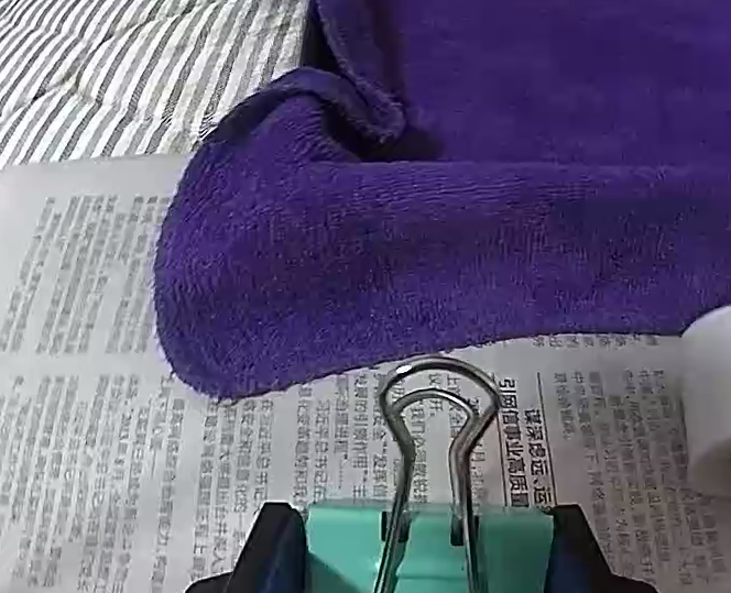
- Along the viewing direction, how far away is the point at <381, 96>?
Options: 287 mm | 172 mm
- 172 mm
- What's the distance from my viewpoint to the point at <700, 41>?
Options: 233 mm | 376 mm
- 233 mm
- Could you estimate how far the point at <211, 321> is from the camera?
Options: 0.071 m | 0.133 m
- 0.133 m
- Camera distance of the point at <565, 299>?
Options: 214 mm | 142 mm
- 142 mm
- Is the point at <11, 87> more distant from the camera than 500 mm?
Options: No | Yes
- No
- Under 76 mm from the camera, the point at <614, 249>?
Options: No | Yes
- No
